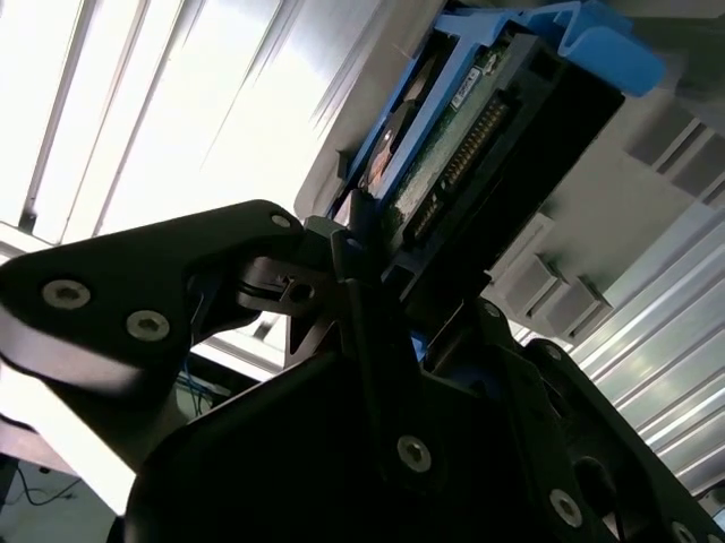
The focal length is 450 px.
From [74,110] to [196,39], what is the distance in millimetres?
80

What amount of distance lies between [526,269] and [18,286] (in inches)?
10.45

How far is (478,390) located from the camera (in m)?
0.098

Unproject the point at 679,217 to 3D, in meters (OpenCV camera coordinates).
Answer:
(0.193, -0.031, 0.269)

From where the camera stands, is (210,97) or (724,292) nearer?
(210,97)

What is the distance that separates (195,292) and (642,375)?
1.189 ft

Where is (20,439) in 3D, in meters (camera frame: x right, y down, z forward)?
(-0.061, 0.031, 0.080)

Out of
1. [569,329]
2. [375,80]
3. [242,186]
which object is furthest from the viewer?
[569,329]

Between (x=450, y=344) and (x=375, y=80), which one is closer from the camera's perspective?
(x=450, y=344)

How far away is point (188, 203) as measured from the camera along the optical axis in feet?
0.874

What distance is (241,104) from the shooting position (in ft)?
0.779

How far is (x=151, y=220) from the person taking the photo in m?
0.272

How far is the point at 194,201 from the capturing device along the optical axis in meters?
0.266

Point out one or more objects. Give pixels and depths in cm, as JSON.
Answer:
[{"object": "disk", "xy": [466, 146], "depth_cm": 10.6}]

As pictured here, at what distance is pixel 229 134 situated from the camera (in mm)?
245

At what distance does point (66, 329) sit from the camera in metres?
0.063

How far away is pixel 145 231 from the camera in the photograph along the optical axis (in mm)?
88
